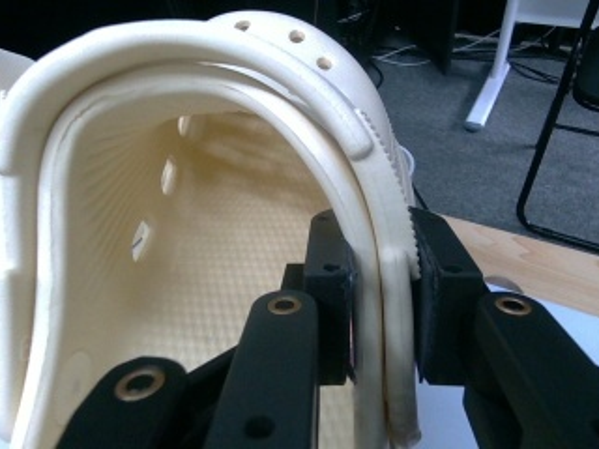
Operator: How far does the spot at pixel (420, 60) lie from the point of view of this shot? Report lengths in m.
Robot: 1.827
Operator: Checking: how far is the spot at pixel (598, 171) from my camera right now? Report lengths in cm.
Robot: 123.7
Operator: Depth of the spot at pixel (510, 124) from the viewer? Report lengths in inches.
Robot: 57.3
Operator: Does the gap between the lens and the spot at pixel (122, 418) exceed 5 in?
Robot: No.
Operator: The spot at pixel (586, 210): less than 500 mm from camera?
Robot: No.
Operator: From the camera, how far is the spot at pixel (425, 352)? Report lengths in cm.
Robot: 8.0
